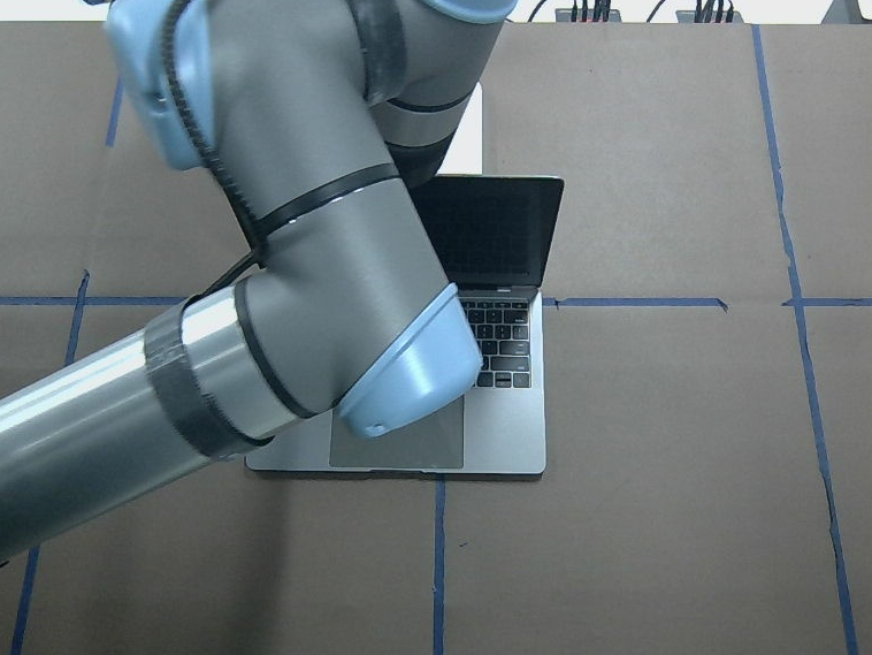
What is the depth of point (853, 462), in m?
0.833
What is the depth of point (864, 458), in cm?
83.5
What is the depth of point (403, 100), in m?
0.430
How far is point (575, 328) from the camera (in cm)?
88.6
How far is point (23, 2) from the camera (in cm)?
119.0
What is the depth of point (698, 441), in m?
0.845
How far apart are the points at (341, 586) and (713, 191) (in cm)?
61.7
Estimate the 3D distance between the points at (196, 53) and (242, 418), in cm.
15.7
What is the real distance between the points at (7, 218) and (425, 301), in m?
0.781
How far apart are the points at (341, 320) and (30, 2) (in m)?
1.157
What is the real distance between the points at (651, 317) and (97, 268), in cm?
62.3
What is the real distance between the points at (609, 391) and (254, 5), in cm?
60.3
